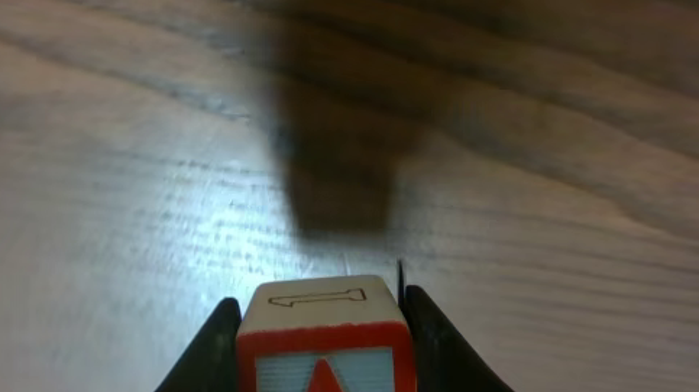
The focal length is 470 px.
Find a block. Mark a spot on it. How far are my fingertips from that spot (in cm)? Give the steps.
Where the fingertips would meet: pixel (308, 335), depth ~ 9.5 cm
Block: pixel (324, 346), depth ~ 6.9 cm
Forward = object depth - fingertip depth = 6.9 - 9.5 = -2.6 cm
Right of the fingertips ~ 0.2 cm
Down from the fingertips ~ -0.8 cm
Straight-line distance = sqrt(forward**2 + right**2 + down**2) = sqrt((-2.6)**2 + 0.2**2 + (-0.8)**2) = 2.7 cm
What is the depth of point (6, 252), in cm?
13.3
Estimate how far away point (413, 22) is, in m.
0.108
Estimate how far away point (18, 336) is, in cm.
14.3
